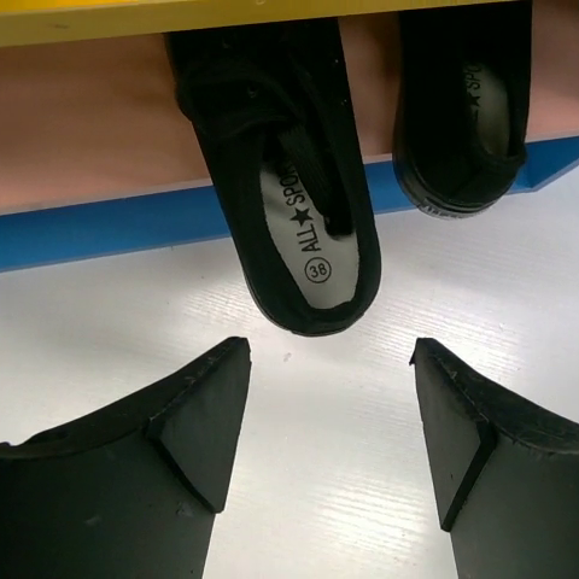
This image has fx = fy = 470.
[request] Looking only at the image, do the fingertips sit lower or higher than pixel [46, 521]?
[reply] higher
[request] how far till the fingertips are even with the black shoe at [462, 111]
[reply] around 115 mm
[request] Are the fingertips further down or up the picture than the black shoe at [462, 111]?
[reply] down
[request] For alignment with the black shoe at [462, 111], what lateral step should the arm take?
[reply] right by 57 mm
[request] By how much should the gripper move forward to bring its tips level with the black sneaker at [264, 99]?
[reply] around 94 mm
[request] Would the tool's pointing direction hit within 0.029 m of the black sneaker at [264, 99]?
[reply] nope
